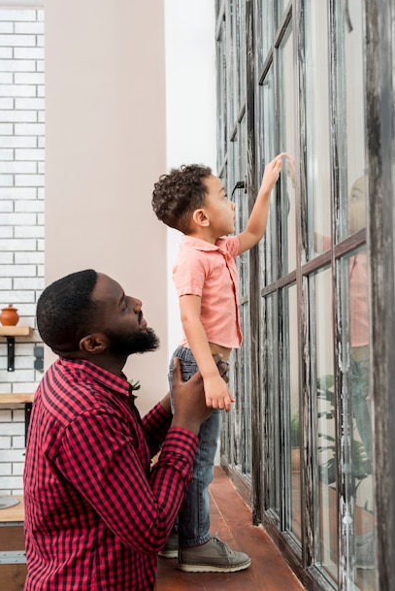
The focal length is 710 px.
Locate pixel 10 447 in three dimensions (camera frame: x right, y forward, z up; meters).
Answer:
(-1.24, 4.71, -1.01)

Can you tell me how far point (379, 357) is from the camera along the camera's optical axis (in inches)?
34.0

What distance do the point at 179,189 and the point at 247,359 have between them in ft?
3.10

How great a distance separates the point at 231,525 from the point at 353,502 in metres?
1.01

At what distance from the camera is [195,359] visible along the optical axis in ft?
5.46

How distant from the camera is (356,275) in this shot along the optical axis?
120 centimetres

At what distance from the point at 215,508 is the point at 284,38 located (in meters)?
1.49

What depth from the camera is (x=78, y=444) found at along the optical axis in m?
1.19

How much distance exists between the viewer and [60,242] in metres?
3.59

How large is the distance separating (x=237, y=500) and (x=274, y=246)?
1009 mm

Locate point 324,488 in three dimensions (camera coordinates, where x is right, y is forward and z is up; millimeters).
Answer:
(256, 1434, -388)

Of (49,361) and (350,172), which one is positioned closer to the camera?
(350,172)

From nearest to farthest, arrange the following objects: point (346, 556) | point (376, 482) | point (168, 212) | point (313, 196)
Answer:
1. point (376, 482)
2. point (346, 556)
3. point (313, 196)
4. point (168, 212)

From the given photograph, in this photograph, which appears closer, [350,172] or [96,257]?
[350,172]

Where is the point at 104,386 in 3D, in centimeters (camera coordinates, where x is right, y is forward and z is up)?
(-18, 135, -17)

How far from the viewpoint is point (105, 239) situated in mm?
3627

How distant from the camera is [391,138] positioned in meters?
0.83

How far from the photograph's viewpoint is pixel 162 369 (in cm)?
356

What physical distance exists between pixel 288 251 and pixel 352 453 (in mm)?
715

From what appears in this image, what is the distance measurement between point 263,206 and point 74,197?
1925 mm

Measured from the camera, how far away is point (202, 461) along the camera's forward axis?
1.74 m

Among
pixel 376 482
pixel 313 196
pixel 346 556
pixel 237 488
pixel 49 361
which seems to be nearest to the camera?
pixel 376 482

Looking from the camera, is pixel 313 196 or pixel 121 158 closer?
pixel 313 196
